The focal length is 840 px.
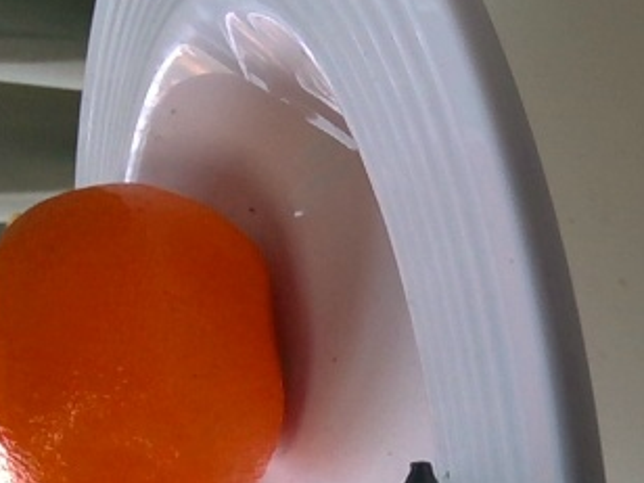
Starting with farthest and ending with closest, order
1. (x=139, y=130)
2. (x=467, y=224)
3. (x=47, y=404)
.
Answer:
(x=139, y=130) → (x=47, y=404) → (x=467, y=224)

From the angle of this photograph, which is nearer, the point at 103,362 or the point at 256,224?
the point at 103,362

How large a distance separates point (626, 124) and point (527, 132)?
0.124 metres

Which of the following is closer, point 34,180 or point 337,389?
point 337,389

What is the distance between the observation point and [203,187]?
183 mm

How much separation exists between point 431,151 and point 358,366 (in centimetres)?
8.6

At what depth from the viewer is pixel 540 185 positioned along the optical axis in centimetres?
6.0

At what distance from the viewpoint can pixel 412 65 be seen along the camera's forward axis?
0.236 ft

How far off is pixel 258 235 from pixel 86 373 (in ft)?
0.146

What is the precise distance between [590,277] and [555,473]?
0.130 metres

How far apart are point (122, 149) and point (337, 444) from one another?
0.294 feet

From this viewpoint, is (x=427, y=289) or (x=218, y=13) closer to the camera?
(x=427, y=289)

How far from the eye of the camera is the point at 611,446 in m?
0.173

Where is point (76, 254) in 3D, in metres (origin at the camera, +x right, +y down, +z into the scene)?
(-0.043, 0.002, 0.152)

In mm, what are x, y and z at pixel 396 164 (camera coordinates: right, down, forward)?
(7, -7, 79)

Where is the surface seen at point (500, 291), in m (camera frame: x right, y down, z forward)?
(0.014, 0.004, 0.063)

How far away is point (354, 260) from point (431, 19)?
0.083 m

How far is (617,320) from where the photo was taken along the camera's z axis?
0.568 feet

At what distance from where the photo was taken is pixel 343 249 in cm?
15.0

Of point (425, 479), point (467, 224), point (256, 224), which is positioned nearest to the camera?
point (467, 224)

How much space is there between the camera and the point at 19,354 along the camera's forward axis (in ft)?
0.477

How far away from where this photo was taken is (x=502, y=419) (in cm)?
6.6

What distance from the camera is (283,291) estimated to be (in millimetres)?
168
